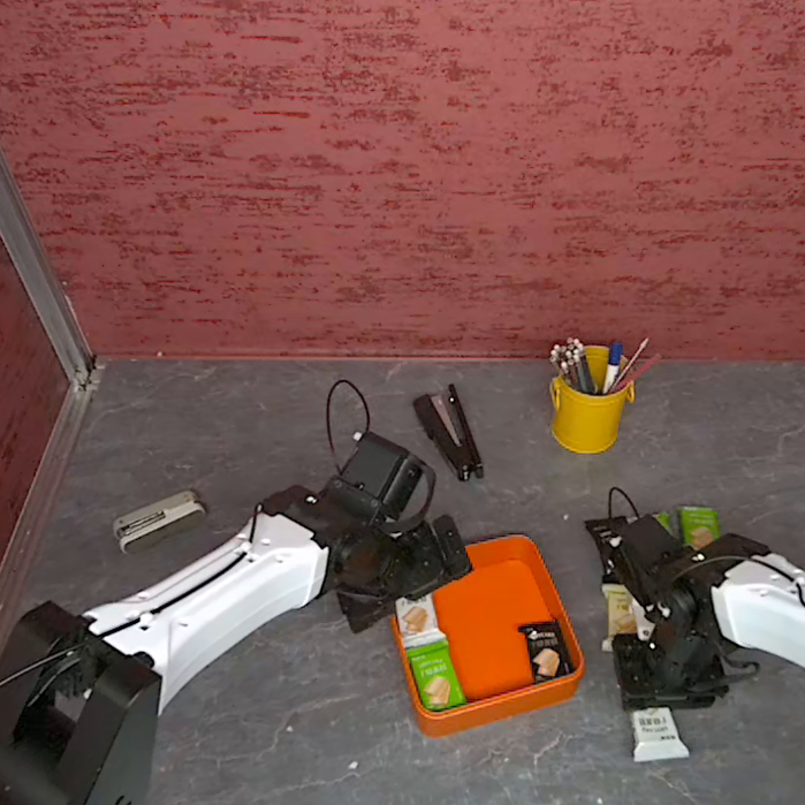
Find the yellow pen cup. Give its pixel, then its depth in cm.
(586, 423), 111.3 cm
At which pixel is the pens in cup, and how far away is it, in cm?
(606, 366), 109.7 cm
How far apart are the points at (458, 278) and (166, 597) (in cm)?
73.5
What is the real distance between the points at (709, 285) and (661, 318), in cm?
8.2
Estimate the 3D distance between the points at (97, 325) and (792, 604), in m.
1.02
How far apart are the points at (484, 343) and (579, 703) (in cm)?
55.6
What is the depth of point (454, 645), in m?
0.96
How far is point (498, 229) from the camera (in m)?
1.09
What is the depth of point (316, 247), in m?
1.11
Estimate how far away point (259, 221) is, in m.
1.08
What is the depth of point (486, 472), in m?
1.10
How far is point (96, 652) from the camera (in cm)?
48.5
